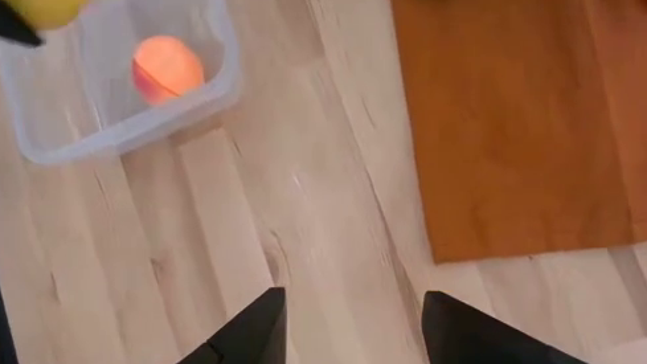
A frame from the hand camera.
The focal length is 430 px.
<question>If the gripper were to line up with the orange cloth located at (570, 86), would it shift left or right?</question>
<answer>Right.</answer>
<question>wrist camera vertical offset from the gripper's centerline to the orange cloth located at (570, 86)</question>
<answer>Move 50 mm up.</answer>
<question>Project the fingertip-to-orange cloth located at (570, 86) vector onto the approach axis: how long is it?</question>
<answer>It's 196 mm.</answer>
